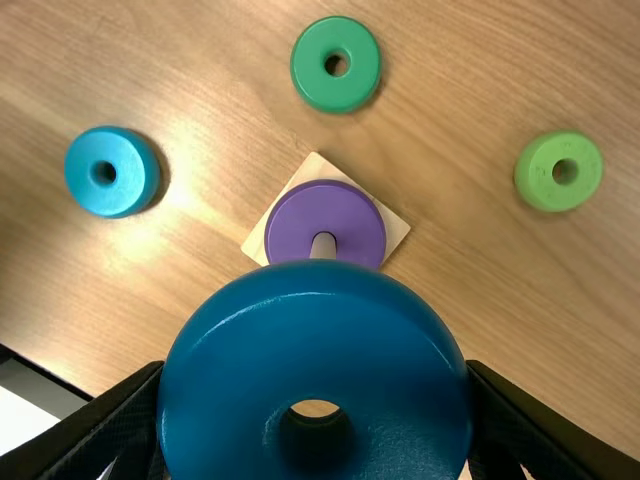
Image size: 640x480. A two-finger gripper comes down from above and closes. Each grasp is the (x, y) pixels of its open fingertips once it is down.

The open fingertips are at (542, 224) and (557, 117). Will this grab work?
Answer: Yes

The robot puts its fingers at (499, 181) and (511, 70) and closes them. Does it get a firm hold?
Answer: No

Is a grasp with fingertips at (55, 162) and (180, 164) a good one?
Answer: Yes

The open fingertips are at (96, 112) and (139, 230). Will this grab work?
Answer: Yes

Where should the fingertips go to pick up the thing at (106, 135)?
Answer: [[110, 111], [125, 230]]

